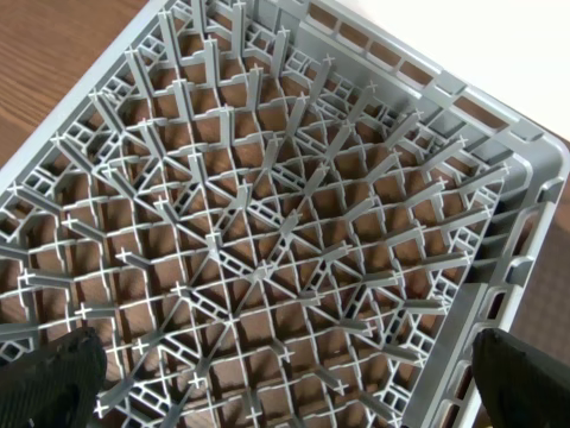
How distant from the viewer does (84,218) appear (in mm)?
410

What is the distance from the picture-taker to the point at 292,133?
0.454 m

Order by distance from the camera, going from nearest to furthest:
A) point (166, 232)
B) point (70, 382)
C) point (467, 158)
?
1. point (70, 382)
2. point (166, 232)
3. point (467, 158)

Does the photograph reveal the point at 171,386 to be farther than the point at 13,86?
No

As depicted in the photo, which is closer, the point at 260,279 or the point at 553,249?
the point at 260,279

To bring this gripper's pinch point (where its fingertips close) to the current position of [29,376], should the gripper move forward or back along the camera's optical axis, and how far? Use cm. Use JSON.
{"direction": "back", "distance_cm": 2.5}

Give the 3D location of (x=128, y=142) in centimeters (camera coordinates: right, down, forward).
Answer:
(-17.6, -8.1, 43.3)

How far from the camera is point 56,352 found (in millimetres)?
79

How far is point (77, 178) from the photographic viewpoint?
42.2 cm

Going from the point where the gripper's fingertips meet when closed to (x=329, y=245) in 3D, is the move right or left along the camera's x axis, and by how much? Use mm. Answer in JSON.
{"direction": "right", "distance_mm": 51}

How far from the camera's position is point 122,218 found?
16.42 inches

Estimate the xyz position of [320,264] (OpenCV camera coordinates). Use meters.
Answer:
(0.038, 0.055, 0.424)

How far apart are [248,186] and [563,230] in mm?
405

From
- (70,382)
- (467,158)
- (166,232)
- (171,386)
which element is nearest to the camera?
(70,382)

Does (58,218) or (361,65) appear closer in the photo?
(58,218)

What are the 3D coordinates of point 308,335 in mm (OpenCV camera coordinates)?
(24, 129, 407)

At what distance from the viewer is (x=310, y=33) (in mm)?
443

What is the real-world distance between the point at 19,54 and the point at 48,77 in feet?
0.147

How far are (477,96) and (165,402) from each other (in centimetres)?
44.5

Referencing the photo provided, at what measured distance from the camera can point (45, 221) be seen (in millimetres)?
408

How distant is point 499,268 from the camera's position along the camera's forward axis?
15.69 inches

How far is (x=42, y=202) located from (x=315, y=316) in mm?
310

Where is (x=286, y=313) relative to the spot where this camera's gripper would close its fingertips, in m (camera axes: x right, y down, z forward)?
(0.003, 0.072, 0.317)

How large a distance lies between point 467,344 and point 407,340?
0.062 metres

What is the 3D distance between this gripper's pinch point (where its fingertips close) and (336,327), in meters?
0.333

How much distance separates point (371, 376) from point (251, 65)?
0.388 metres

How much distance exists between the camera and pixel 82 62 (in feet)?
1.479
